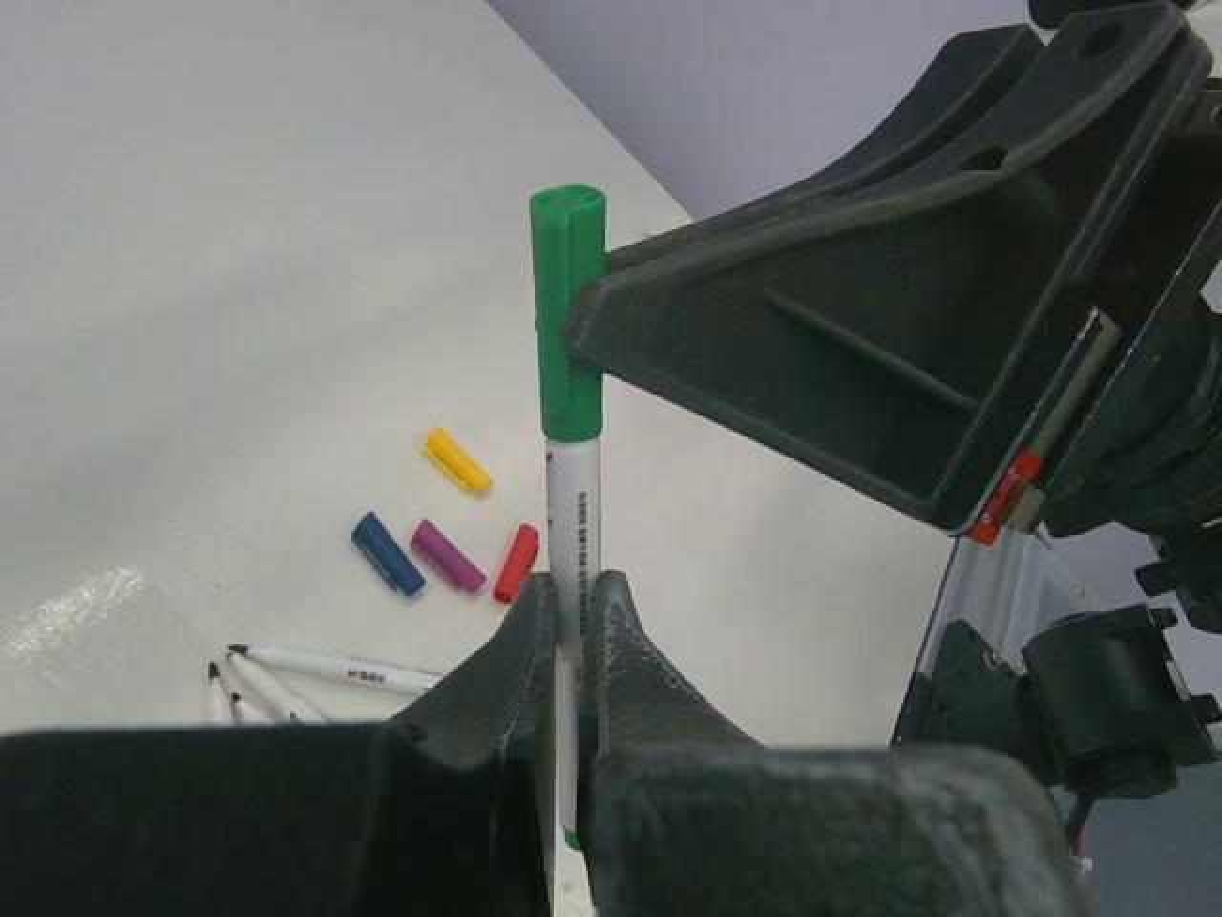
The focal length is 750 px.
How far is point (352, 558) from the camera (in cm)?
33.0
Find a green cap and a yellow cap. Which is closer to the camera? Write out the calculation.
Green cap: pixel (566, 214), depth ≈ 11.7 cm
Yellow cap: pixel (443, 449), depth ≈ 37.8 cm
Depths: 11.7 < 37.8
Answer: green cap
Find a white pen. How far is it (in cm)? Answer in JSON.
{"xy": [367, 673], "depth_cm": 30.0}
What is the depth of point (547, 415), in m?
0.132
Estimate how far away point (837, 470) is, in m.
0.144
